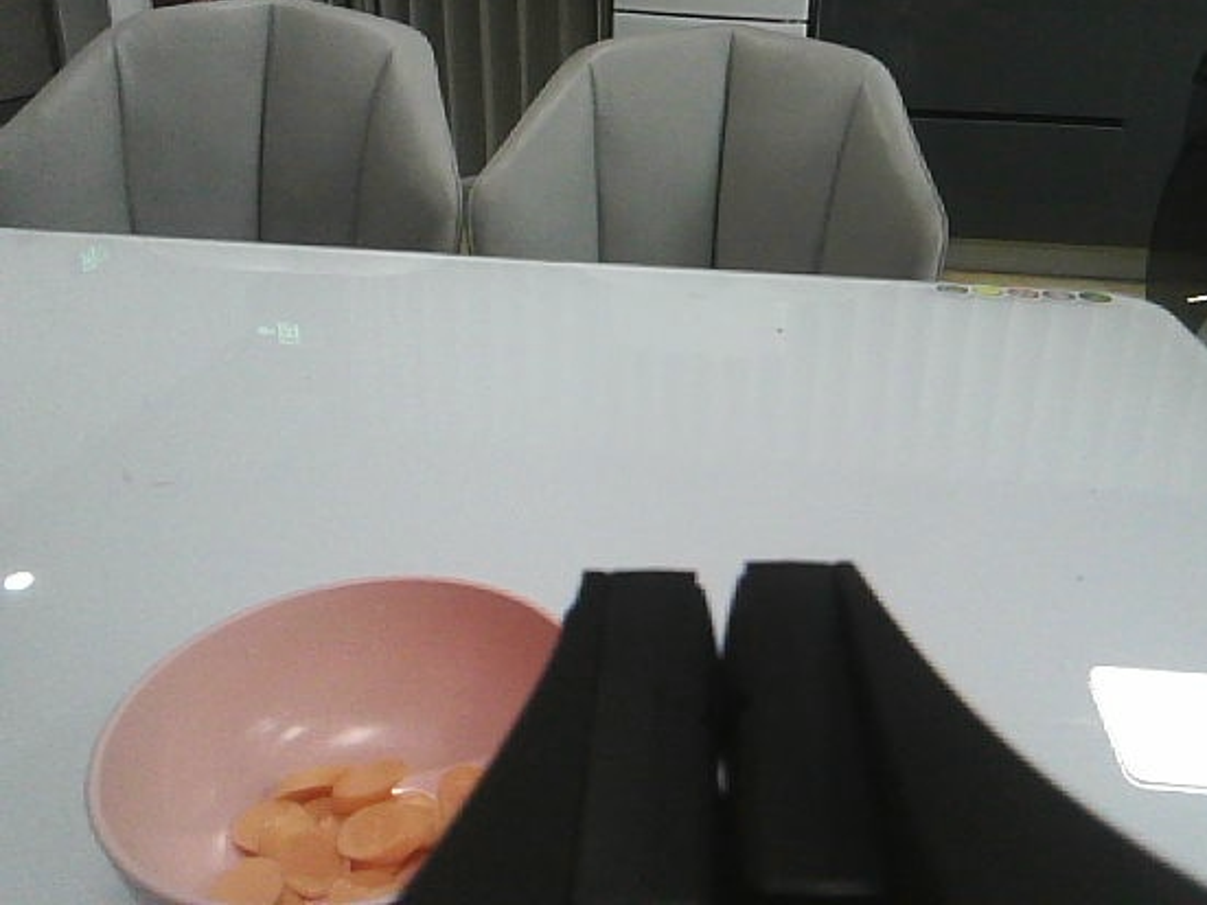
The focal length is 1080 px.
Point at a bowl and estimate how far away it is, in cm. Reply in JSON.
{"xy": [417, 669], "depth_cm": 36.3}
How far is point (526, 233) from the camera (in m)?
1.121
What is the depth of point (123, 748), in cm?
29.6
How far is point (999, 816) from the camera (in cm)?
7.3
